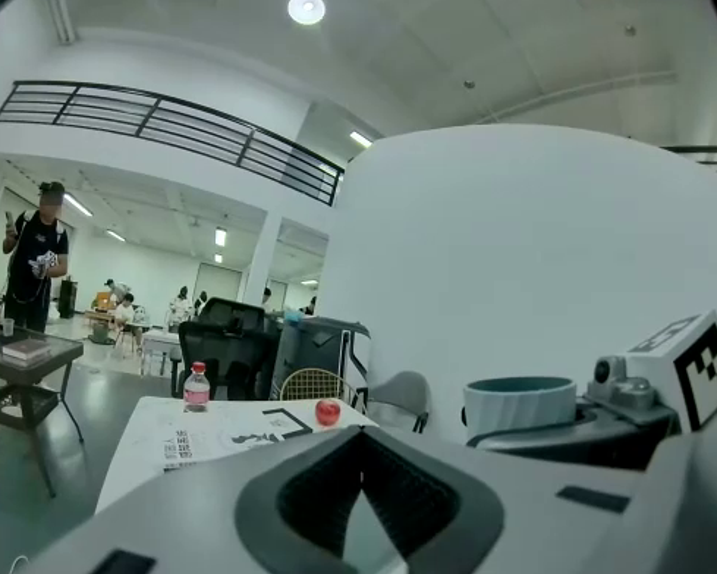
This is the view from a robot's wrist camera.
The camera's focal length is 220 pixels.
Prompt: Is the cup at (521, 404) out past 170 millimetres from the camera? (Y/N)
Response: N.

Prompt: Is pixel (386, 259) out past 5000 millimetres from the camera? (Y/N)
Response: N.

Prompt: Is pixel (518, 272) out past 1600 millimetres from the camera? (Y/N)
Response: N.

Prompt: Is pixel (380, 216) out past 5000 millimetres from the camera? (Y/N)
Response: N.

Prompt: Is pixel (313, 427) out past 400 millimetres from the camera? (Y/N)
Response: Y.

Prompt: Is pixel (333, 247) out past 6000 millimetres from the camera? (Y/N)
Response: N.

